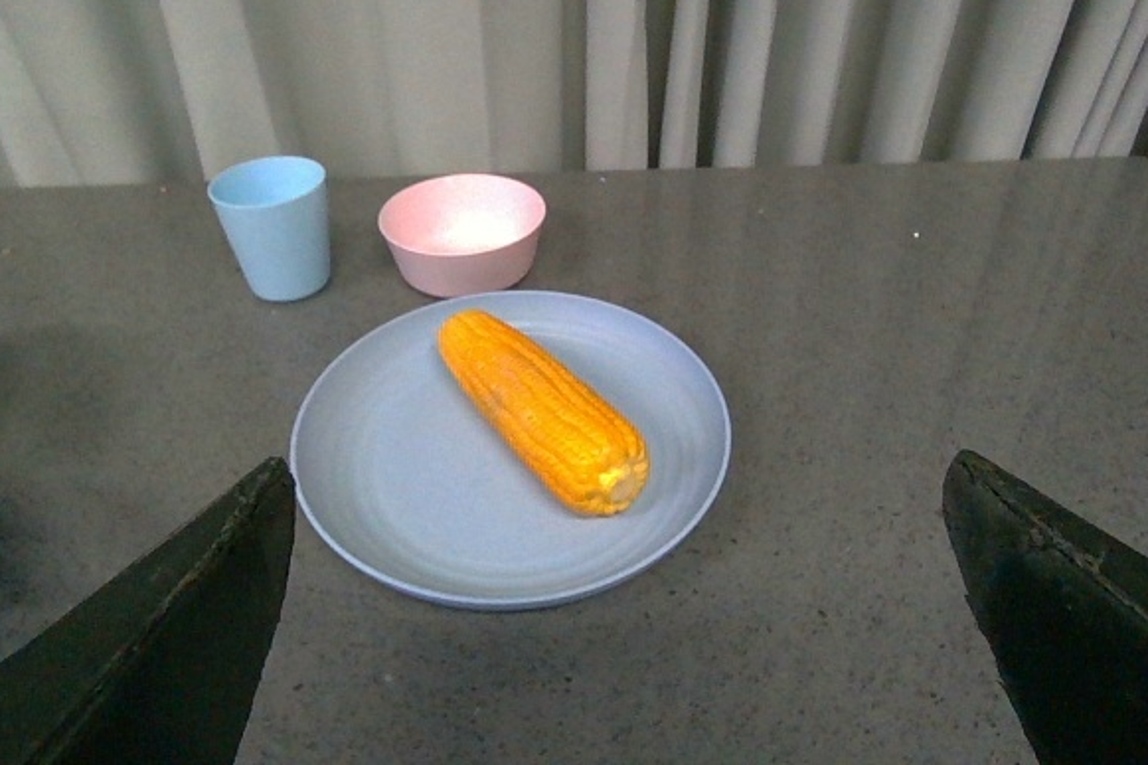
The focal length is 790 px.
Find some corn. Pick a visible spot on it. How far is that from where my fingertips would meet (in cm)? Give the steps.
Where the fingertips would meet: pixel (613, 476), depth ≈ 10.0 cm
Corn: pixel (540, 408), depth ≈ 38.8 cm
Ahead = object depth - fingertip depth = 38.8 - 10.0 = 28.8 cm
Right of the fingertips ≈ -1.3 cm
Down from the fingertips ≈ 3.1 cm
Straight-line distance = √(ahead² + right² + down²) = √(28.8² + (-1.3)² + 3.1²) = 29.0 cm
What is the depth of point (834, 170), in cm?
73.4
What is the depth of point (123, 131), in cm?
70.6
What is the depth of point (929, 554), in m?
0.368
